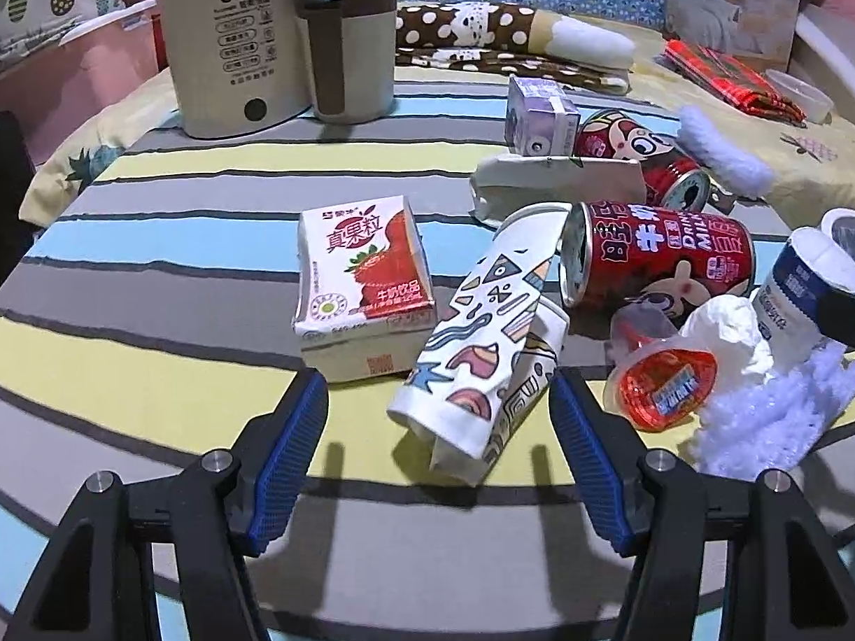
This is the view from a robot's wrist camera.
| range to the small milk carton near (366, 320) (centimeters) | 14 |
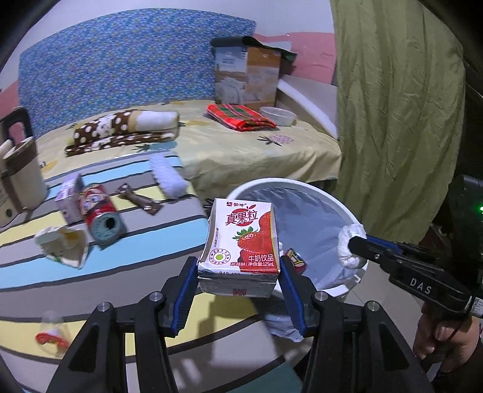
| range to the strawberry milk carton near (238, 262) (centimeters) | 11 |
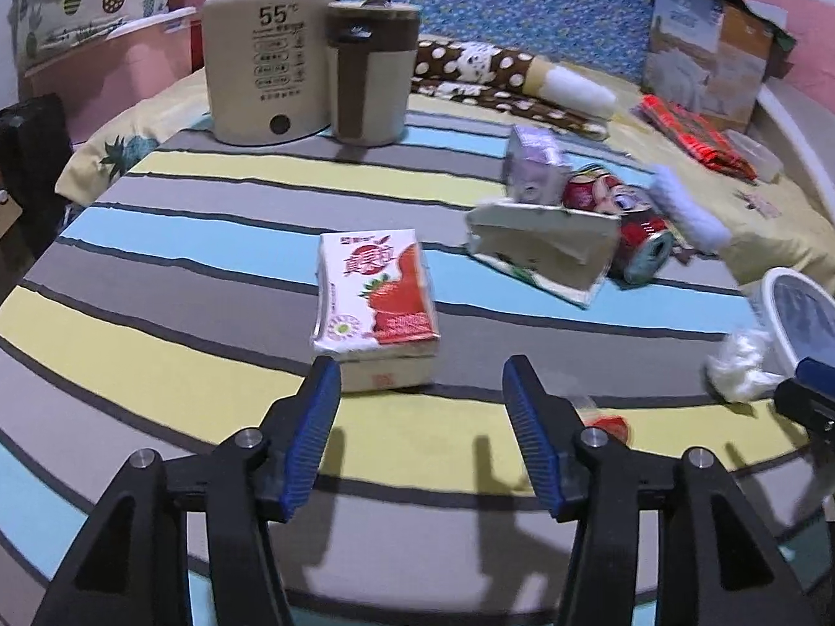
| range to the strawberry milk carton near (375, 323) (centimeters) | 15 |
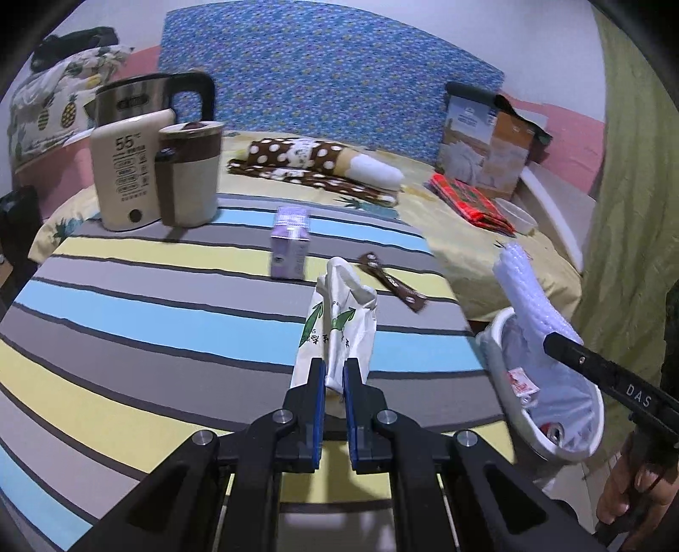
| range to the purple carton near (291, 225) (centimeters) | 25 |
